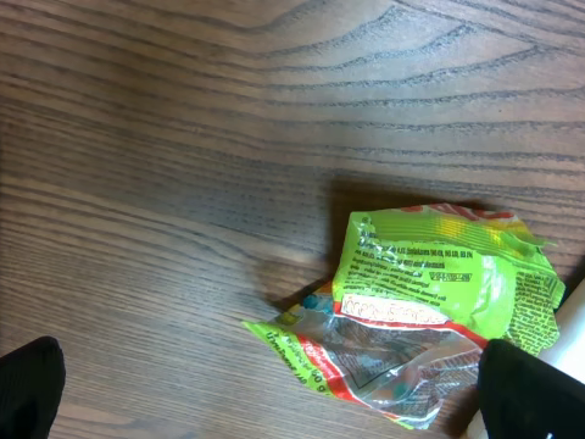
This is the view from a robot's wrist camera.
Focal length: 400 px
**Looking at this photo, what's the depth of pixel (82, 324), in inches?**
9.5 inches

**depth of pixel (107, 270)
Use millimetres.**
225 millimetres

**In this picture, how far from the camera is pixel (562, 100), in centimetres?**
18.7 centimetres

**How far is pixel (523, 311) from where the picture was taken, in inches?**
6.9 inches

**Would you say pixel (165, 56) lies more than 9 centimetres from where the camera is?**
Yes

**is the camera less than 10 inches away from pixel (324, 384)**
Yes

